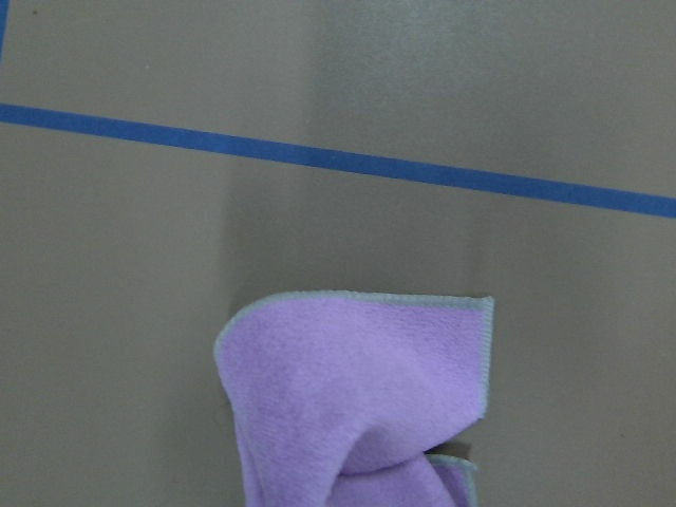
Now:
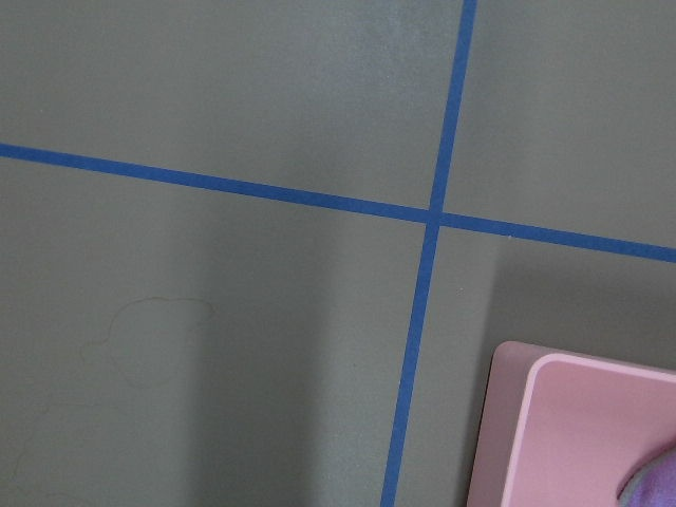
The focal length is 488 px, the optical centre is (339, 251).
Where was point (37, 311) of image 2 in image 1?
[147, 357]
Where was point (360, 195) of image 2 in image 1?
[626, 185]
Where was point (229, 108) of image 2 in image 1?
[426, 58]
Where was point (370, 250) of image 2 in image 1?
[642, 266]
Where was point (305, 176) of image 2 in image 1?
[542, 158]
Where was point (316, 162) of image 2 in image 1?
[558, 136]
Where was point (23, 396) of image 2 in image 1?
[130, 479]
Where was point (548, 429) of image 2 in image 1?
out of view
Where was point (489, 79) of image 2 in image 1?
out of view
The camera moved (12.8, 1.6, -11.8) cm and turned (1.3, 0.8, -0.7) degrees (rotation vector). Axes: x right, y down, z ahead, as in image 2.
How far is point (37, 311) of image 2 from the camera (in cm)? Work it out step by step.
In image 1: (147, 357)
Lens distortion: small
With the camera's turn undone = (147, 357) rotated by (-1.3, -0.8, 0.7) degrees = (137, 367)
Shift in x = 137 − 37 = 100 px
Pixels from centre = 137 − 339 = -202 px
Depth = (focal length × move right − pixels from centre × move ahead) ÷ shift = (488 × 12.8 − (-202) × (-11.8)) ÷ 100 = (6246.4 − 2383.6) ÷ 100 = 3862.8 ÷ 100 = 38.6 cm
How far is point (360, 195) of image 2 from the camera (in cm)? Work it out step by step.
In image 1: (626, 185)
Lens distortion: small
With the camera's turn undone = (626, 185) rotated by (-1.3, -0.8, 0.7) degrees = (617, 200)
Shift in x = 617 − 360 = 257 px
Pixels from centre = 617 − 339 = 278 px
Depth = (focal length × move right − pixels from centre × move ahead) ÷ shift = (488 × 12.8 − 278 × (-11.8)) ÷ 257 = (6246.4 − (-3280.4)) ÷ 257 = 9526.8 ÷ 257 = 37.1 cm
